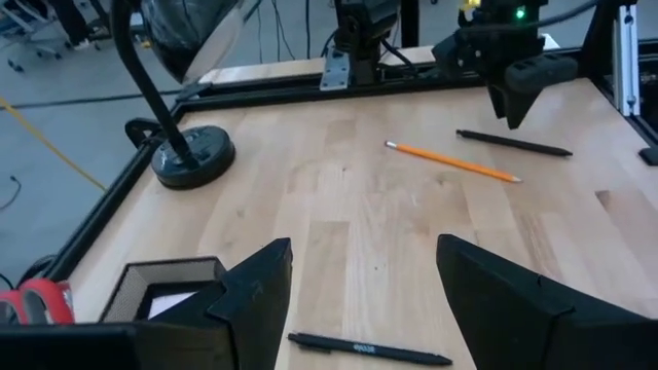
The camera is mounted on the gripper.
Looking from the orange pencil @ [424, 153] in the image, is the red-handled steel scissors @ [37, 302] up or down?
down
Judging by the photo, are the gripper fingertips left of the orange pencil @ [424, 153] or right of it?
left
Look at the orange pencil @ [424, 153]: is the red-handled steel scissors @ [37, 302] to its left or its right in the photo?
left
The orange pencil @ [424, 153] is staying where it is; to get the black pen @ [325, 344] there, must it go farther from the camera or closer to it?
farther
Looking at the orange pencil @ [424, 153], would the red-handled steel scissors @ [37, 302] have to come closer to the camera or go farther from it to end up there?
farther
